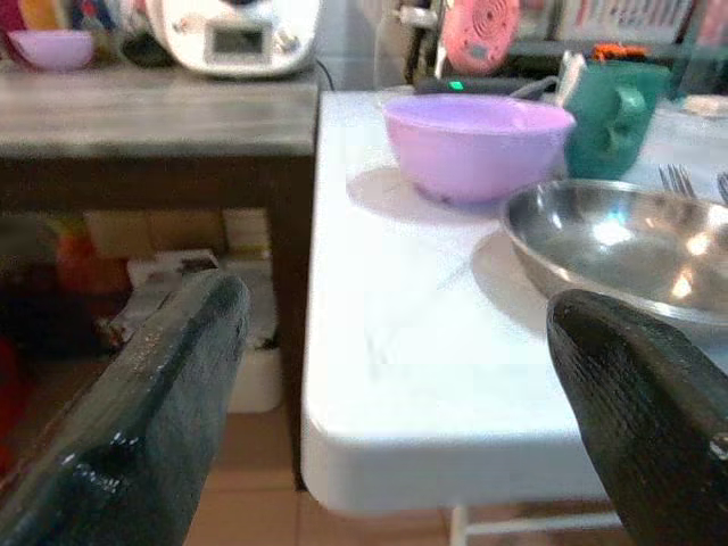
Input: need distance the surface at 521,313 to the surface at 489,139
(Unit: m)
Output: 0.120 meters
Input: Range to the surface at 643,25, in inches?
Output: 31.3 inches
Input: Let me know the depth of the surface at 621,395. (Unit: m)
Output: 0.074 meters
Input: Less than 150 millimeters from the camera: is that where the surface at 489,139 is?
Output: No
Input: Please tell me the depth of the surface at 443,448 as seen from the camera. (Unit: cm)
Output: 16.2 centimeters
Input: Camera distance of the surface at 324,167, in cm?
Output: 42.8 centimeters
